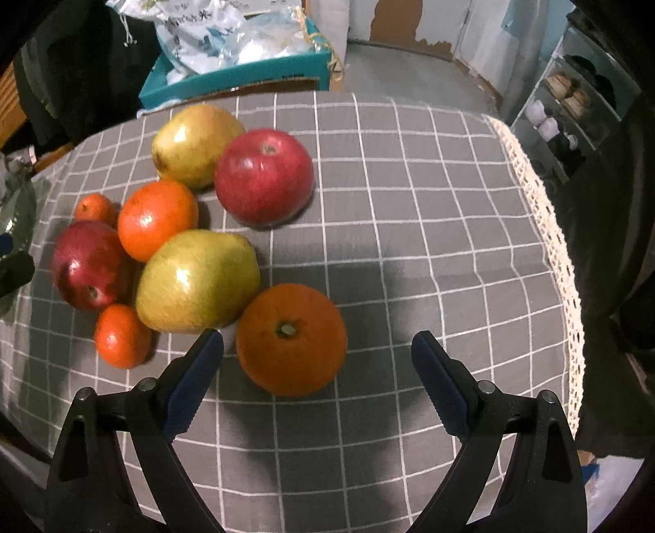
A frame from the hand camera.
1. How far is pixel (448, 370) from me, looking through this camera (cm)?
7.6
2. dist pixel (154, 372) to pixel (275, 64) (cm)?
44.8
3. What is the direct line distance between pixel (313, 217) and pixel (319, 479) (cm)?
19.3
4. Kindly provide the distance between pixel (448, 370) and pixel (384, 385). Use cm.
8.6
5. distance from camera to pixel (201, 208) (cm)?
20.0
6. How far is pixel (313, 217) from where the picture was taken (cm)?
19.9
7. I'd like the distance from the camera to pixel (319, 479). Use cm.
11.9
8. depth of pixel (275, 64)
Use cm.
31.8
